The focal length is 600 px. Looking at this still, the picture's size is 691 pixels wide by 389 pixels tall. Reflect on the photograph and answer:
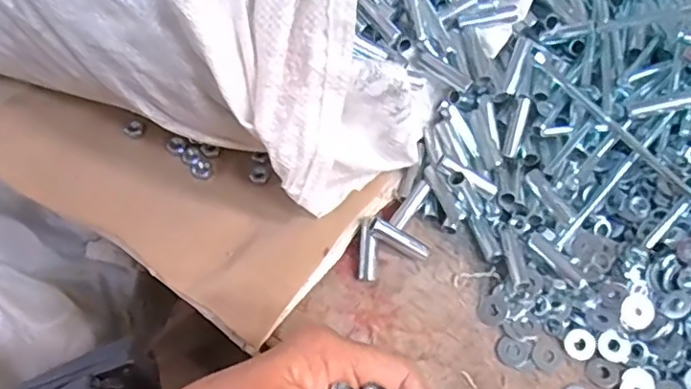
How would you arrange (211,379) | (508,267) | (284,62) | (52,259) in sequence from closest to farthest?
(211,379) < (284,62) < (508,267) < (52,259)

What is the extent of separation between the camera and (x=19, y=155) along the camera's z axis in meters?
0.438

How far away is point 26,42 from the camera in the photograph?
358 millimetres

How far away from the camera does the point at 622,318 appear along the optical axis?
1.215 feet

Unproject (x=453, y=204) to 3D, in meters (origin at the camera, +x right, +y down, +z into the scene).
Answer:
(0.073, 0.007, 0.401)

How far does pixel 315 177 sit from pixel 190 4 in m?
0.124

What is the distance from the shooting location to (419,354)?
0.372m

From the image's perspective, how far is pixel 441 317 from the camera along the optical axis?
1.258 ft

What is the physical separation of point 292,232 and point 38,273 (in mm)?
416

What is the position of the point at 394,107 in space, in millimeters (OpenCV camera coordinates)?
(29, -50, 347)

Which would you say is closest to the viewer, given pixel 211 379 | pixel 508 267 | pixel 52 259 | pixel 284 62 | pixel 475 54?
pixel 211 379

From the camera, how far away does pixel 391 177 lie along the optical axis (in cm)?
42.1

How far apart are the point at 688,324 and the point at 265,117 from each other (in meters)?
0.278

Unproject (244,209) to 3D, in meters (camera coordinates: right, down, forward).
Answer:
(-0.071, 0.010, 0.417)

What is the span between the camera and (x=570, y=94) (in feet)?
1.364

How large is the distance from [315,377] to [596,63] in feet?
1.026

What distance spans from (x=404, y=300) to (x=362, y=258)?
0.127ft

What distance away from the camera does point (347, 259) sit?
40.0 centimetres

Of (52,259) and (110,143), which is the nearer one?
(110,143)

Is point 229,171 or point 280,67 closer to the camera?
point 280,67

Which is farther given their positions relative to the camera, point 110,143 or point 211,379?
point 110,143

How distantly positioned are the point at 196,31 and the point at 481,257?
0.234m

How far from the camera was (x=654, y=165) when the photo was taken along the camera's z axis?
0.394 meters
